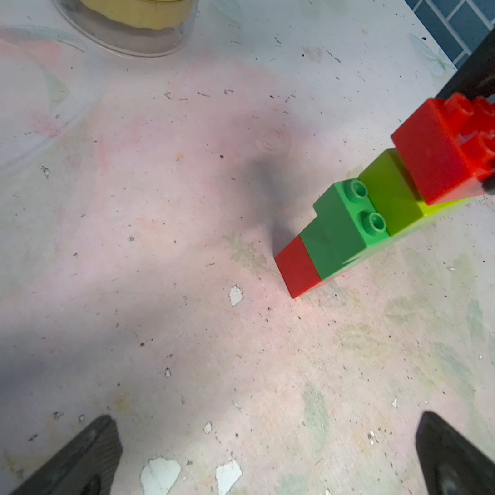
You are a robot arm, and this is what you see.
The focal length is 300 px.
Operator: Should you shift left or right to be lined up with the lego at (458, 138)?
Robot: right
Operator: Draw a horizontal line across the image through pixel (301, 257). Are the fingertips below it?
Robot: yes
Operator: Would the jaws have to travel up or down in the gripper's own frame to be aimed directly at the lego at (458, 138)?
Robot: up
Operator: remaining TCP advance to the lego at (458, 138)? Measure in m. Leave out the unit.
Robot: 0.040
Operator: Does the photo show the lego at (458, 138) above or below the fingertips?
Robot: above
